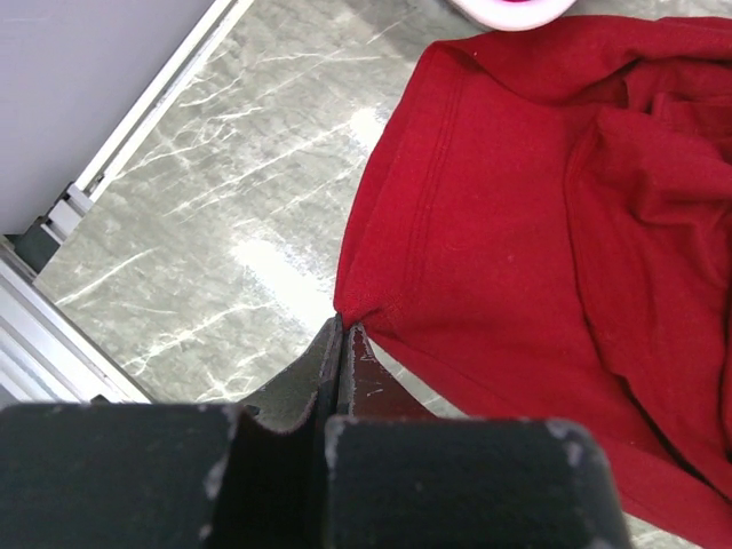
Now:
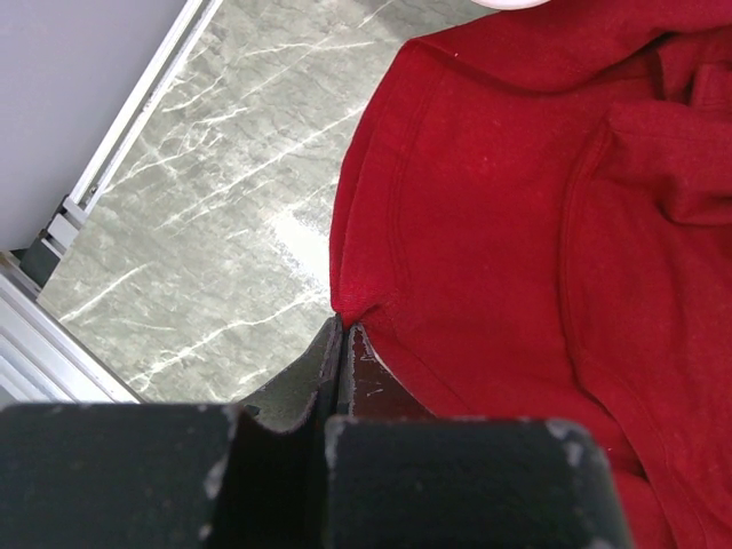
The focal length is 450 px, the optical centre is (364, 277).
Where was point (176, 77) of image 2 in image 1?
[195, 76]
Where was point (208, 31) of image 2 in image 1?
[229, 37]
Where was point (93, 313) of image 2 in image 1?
[92, 297]
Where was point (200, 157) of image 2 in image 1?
[214, 149]
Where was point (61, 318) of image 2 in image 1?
[57, 301]
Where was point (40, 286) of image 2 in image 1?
[36, 270]
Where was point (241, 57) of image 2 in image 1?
[259, 62]
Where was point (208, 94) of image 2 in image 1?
[225, 93]
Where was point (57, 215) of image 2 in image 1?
[60, 201]
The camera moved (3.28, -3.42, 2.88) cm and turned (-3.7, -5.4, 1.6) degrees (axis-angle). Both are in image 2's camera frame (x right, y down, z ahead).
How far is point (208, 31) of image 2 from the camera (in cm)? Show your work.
In image 1: (229, 37)
Lens distortion: small
With the camera's turn undone = (229, 37) rotated by (3.7, 5.4, -1.6) degrees = (263, 8)
Disparity in x = 263 - 208 = 55 px
Pixels from centre = 263 - 364 = -101 px
Depth = (focal length × move right - pixels from centre × move ahead) / disparity = (450 × 3.28 - (-101) × 2.88) / 55 = (1476 - (-290.88)) / 55 = 1766.88 / 55 = 32.1 cm
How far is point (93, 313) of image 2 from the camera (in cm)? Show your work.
In image 1: (92, 297)
Lens distortion: small
With the camera's turn undone = (92, 297) rotated by (3.7, 5.4, -1.6) degrees = (147, 274)
Disparity in x = 147 - 93 = 54 px
Pixels from centre = 147 - 364 = -217 px
Depth = (focal length × move right - pixels from centre × move ahead) / disparity = (450 × 3.28 - (-217) × 2.88) / 54 = (1476 - (-624.96)) / 54 = 2100.96 / 54 = 38.9 cm
